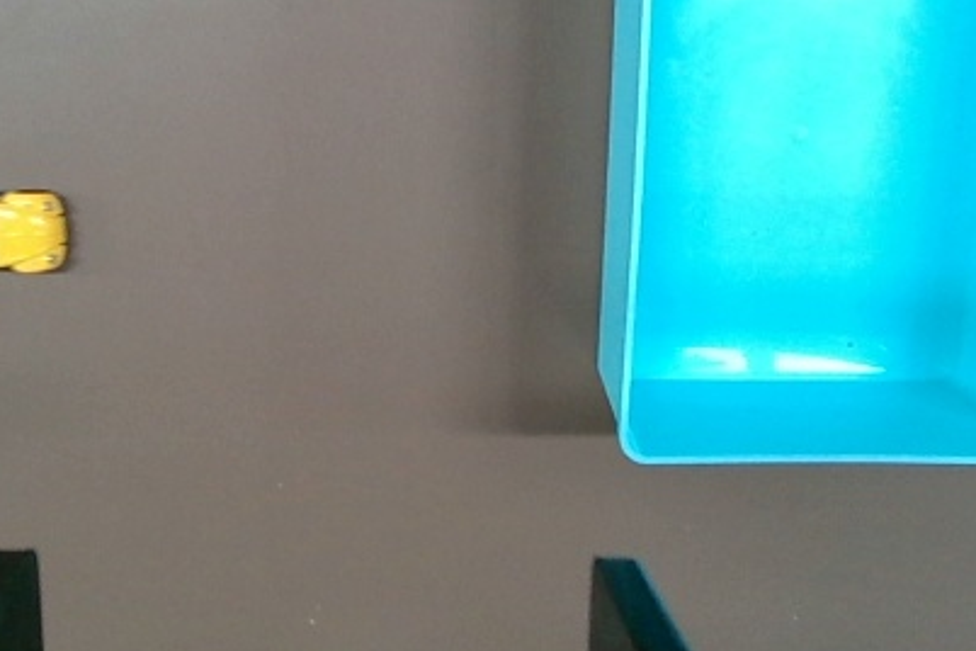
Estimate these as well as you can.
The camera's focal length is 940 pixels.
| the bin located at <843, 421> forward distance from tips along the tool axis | 0.342m |
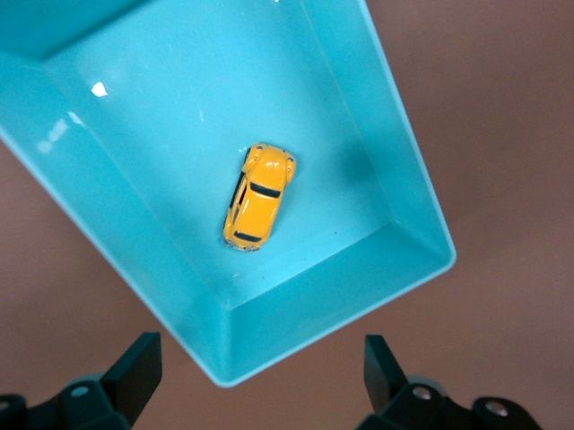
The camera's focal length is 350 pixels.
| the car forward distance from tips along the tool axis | 0.167m |
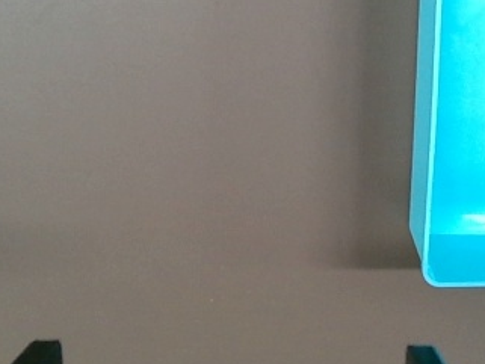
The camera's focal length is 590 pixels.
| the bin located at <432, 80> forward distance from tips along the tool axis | 0.302m |
